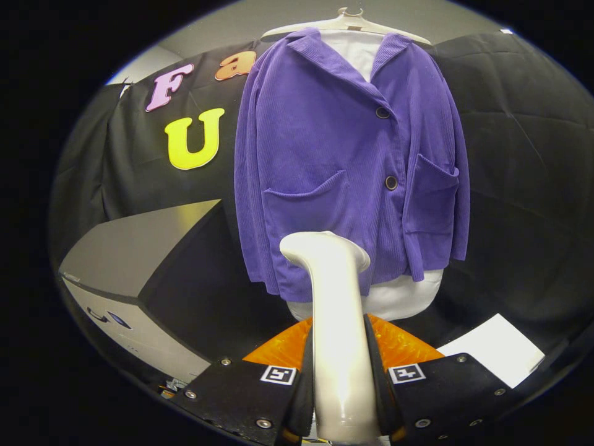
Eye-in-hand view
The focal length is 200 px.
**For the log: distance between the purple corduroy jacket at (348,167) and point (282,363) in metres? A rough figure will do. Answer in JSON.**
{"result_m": 0.29}

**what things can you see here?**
a purple jacket on a white hanger, colorful letters on a black cloth, a grey and black box-like object, a glossy white object held by the gripper, and a white sheet-like thing on the right.

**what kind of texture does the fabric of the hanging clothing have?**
ribbed, like corduroy

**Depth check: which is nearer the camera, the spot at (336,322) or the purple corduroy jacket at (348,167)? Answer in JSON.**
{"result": "spot at (336,322)"}

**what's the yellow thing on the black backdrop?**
a letter u

